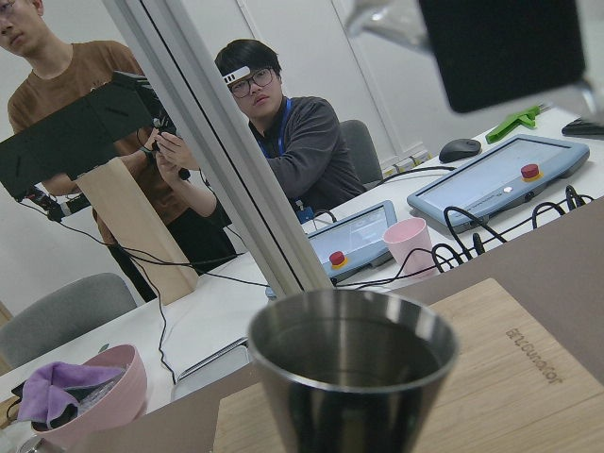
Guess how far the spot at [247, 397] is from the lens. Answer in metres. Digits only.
0.476
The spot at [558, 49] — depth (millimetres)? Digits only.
107
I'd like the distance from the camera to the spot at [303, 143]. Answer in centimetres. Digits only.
121.4
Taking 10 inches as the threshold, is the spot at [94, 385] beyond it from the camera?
Yes.
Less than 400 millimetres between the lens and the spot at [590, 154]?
No.
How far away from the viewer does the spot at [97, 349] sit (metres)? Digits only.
1.135
